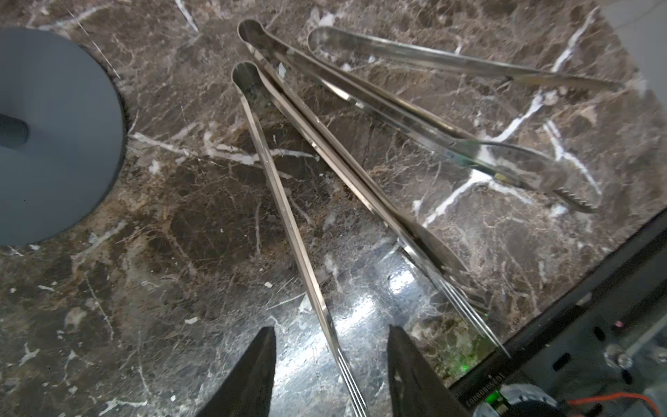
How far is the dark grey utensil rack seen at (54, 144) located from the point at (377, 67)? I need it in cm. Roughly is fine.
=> 23cm.
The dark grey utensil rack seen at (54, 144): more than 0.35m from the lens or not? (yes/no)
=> No.
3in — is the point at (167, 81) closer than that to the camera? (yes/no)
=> No.
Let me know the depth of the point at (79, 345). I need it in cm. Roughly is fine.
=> 16cm.
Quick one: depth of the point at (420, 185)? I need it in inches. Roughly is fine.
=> 7in.
